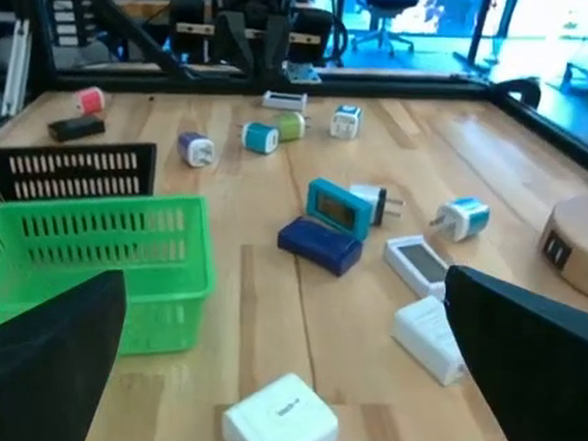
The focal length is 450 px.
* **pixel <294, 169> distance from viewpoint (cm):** 51
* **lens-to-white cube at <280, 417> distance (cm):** 22
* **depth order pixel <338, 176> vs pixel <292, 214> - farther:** pixel <338, 176>
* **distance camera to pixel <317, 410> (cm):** 23
